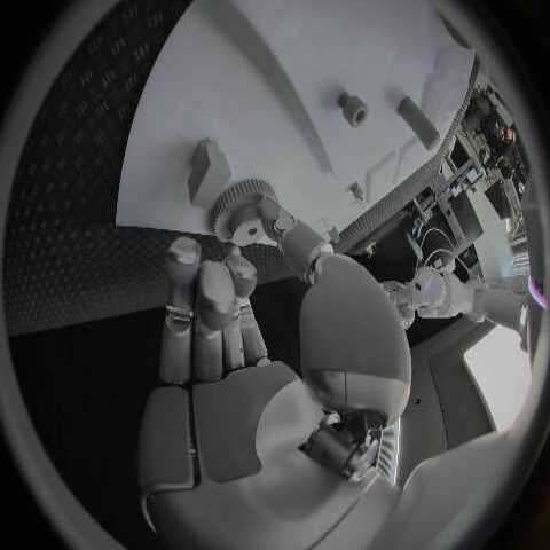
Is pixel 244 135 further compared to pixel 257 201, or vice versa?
pixel 257 201

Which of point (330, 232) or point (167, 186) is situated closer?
point (167, 186)

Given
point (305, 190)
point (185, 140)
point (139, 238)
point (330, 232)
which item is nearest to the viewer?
point (185, 140)

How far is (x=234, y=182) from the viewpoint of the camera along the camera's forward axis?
4.03 inches

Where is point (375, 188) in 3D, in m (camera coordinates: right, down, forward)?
(0.175, -0.116, 0.209)

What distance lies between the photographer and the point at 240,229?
0.367ft

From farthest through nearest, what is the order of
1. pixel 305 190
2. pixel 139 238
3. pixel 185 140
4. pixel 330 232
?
pixel 330 232 > pixel 305 190 > pixel 139 238 > pixel 185 140

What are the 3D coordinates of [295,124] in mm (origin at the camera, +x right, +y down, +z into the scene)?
(16, -78, 82)

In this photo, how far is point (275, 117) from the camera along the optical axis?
7.4 centimetres

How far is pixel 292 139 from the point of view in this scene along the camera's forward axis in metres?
0.092

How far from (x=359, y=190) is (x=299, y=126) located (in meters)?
0.138

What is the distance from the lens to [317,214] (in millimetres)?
216

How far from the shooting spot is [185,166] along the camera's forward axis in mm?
74

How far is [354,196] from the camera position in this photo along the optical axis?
0.612 feet

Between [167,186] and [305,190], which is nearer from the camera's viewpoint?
[167,186]

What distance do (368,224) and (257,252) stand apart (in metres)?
0.421

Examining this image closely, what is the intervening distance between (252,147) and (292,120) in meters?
0.029

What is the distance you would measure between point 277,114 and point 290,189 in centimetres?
7.0

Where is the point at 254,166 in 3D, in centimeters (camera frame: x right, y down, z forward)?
(-1.1, -6.1, 9.9)

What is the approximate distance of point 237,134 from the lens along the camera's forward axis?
74 millimetres

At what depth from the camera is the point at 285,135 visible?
8.7 centimetres

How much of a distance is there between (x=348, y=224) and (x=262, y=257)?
0.221 m

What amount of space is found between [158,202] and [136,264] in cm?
7.5
